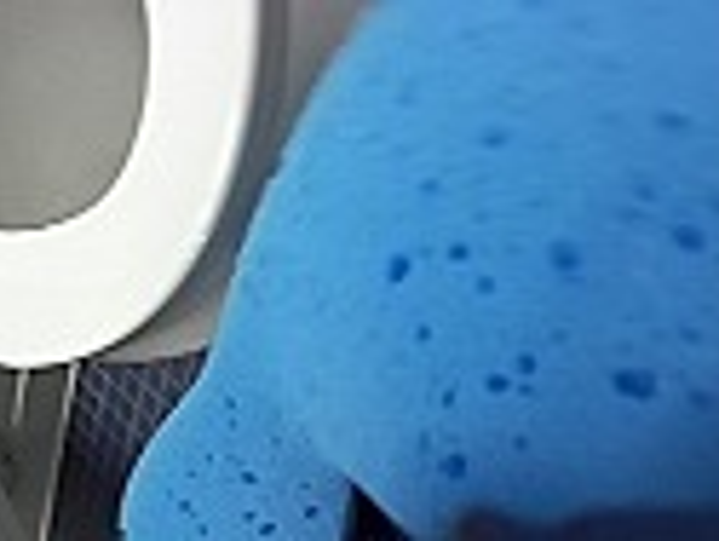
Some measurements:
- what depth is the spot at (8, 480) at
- About 100.1 centimeters
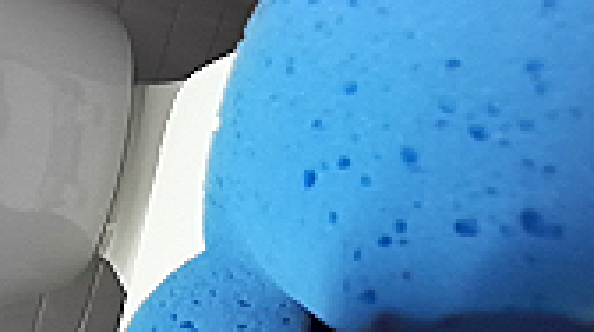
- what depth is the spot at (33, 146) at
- About 28.8 centimeters
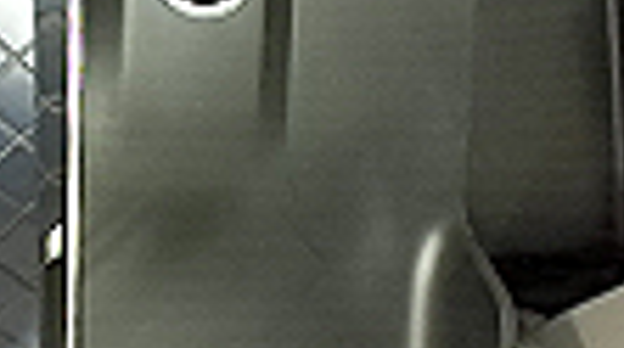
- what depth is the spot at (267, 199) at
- About 26.3 centimeters
